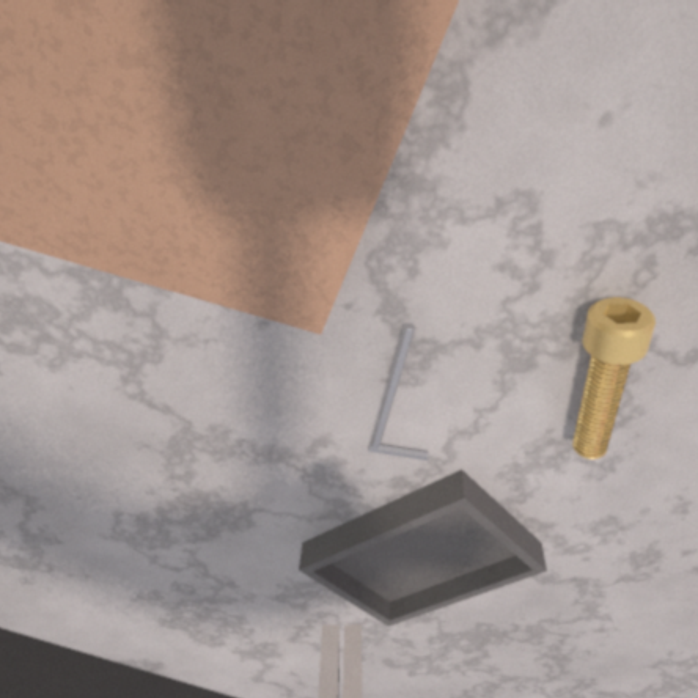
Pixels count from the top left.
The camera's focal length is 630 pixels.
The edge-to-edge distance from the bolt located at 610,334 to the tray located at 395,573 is 3.6 centimeters.
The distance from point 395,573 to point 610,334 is 13.5 centimeters.
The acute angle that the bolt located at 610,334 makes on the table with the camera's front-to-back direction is 10 deg.
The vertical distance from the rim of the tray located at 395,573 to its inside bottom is 0.8 centimeters.
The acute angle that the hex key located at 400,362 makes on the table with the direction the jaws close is 81 deg.
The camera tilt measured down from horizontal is 50 deg.
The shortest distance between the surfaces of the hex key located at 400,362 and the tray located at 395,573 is 1.2 centimeters.
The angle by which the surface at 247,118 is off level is 10 deg.
